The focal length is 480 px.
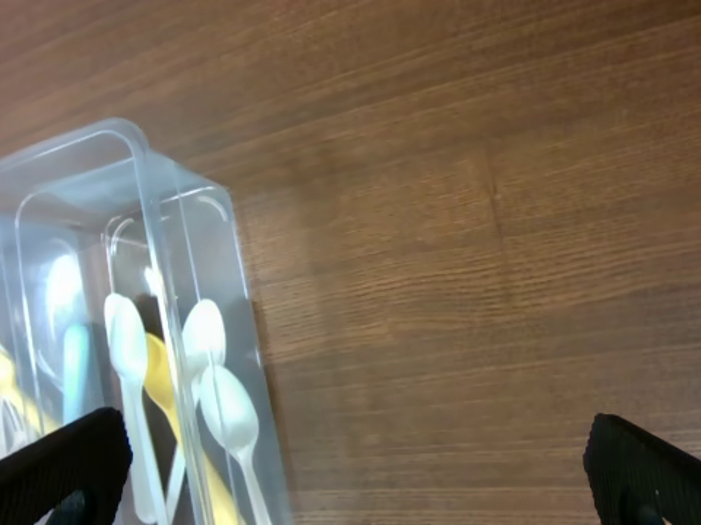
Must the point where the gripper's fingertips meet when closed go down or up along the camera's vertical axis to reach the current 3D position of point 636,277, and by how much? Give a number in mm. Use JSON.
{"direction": "up", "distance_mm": 26}

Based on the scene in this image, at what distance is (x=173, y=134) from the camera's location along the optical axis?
34.5 centimetres

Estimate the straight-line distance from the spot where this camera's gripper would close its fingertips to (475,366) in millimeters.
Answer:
196

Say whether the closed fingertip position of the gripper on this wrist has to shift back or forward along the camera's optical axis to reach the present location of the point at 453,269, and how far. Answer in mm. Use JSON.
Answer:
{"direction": "forward", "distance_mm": 187}

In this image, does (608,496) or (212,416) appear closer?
(608,496)

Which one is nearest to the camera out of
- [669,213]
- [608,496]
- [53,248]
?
[608,496]

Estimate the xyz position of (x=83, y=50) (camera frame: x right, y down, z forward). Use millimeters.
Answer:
(-211, -168, 374)

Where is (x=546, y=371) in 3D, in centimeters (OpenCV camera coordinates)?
(11.0, 6.1, 26.4)

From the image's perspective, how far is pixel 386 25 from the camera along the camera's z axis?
11.92 inches

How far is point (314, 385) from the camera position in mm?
303

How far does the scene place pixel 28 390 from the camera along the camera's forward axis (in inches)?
14.51

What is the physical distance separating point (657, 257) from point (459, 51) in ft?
0.541

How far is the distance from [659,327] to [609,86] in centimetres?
13.6

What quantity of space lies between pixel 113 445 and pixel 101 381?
0.299 metres

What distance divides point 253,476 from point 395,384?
114mm

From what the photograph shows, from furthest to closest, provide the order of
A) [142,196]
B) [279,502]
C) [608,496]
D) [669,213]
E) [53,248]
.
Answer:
[53,248]
[279,502]
[669,213]
[142,196]
[608,496]

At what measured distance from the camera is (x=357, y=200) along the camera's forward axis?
0.302 metres

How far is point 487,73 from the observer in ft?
0.927

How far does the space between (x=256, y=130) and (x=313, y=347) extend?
153 millimetres

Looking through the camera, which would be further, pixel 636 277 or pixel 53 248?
pixel 53 248

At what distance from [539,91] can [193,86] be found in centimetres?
23.6

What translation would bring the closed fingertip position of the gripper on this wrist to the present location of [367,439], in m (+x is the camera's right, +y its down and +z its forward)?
(0.009, 0.075, 0.196)

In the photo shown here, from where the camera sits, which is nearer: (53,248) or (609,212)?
(609,212)

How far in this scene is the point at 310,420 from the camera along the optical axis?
0.302 metres

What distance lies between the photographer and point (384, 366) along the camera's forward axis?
290mm

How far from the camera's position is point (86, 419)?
8.4cm

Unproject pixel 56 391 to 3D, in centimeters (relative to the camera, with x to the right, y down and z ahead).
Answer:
(-22.4, 9.8, 36.0)
